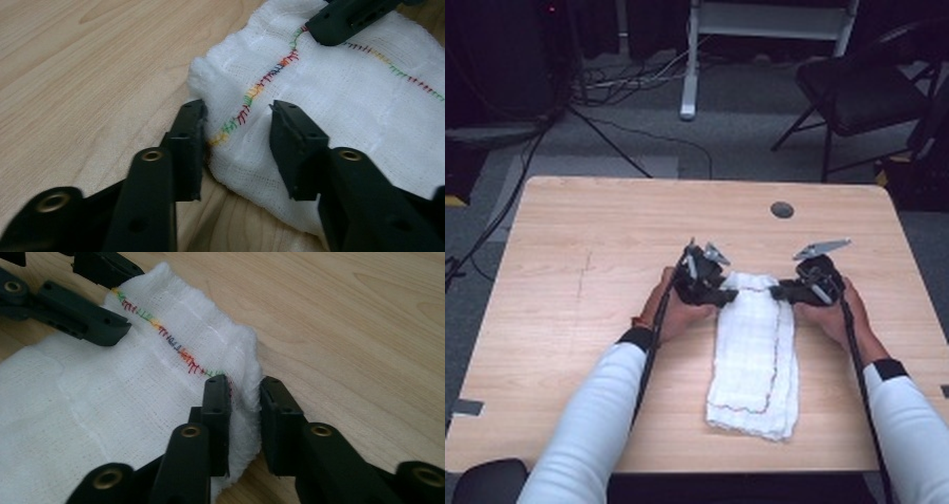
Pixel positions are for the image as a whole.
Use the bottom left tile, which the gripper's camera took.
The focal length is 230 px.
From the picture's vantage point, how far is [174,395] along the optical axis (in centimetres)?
9.6

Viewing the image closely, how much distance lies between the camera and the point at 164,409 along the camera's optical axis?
9.4 cm

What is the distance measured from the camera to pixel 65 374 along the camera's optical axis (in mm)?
108

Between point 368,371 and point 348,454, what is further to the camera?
point 368,371

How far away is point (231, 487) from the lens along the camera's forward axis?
0.305 feet

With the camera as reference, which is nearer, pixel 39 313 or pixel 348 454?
pixel 348 454

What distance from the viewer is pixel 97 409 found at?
9.7cm

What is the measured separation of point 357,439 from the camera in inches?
4.06

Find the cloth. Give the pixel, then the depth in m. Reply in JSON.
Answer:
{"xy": [105, 404], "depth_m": 0.098}

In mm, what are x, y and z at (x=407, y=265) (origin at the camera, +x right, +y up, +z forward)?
(115, 70, 142)

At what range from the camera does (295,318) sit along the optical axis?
0.441 ft

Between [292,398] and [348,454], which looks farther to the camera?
[292,398]

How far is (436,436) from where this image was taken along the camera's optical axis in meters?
0.100

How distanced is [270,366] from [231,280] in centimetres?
6.8

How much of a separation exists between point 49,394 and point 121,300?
0.206 feet

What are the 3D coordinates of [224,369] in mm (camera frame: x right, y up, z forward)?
(1, 4, 96)

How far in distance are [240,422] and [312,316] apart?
0.277ft

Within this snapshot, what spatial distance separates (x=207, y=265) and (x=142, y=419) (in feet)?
0.392
